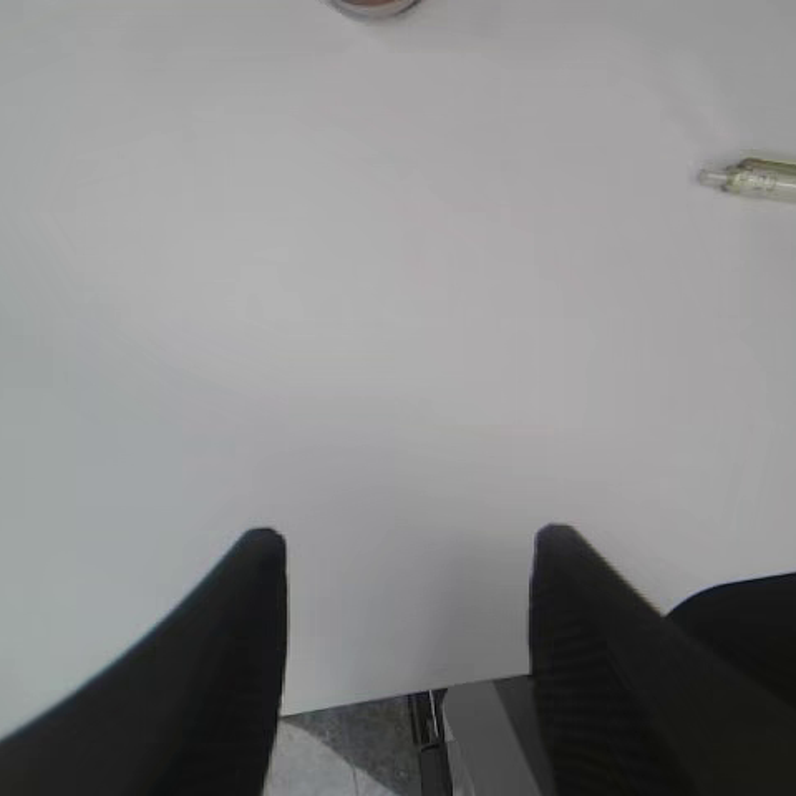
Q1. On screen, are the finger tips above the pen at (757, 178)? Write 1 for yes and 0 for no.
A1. 0.

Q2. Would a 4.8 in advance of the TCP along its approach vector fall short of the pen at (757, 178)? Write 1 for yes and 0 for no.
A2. 1

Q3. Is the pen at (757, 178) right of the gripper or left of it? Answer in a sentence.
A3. Relative to the gripper, the pen at (757, 178) is on the right.

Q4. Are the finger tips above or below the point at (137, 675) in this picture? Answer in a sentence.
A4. In the picture, the finger tips are above the point at (137, 675).

